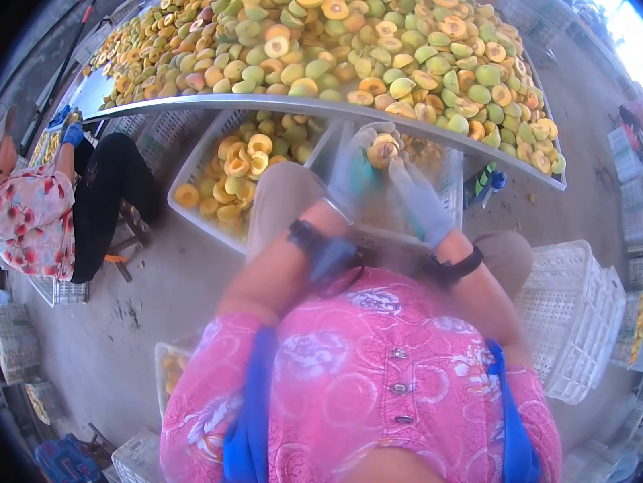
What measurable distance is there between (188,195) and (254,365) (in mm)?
589

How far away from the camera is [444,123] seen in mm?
439

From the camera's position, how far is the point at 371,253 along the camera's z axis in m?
0.837

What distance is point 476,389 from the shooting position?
0.545 feet

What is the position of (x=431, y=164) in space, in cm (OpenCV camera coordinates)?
(34.3, -24.5, 70.1)

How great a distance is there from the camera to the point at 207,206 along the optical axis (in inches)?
26.29

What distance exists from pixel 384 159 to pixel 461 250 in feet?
0.578

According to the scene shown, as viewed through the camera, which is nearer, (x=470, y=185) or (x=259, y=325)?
(x=259, y=325)

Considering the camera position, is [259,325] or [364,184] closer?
[259,325]

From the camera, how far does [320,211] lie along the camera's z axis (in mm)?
361

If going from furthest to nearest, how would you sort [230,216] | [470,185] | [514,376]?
[470,185] > [230,216] > [514,376]

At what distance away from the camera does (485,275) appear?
0.288 metres

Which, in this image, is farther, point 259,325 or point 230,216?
point 230,216

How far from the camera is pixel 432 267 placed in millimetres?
361

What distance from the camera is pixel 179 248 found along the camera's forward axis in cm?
88.3

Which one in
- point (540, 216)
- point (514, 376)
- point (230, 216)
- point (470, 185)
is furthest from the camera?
point (540, 216)

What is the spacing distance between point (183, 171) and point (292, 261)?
0.533m

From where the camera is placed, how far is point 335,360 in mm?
190

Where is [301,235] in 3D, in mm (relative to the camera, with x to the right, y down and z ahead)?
(-27, -8, 333)

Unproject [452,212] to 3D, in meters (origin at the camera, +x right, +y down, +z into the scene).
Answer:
(0.348, -0.079, 0.593)

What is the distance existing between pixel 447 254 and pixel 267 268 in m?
0.249

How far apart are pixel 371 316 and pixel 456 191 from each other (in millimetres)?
492

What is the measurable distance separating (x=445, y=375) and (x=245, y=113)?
86.3 cm
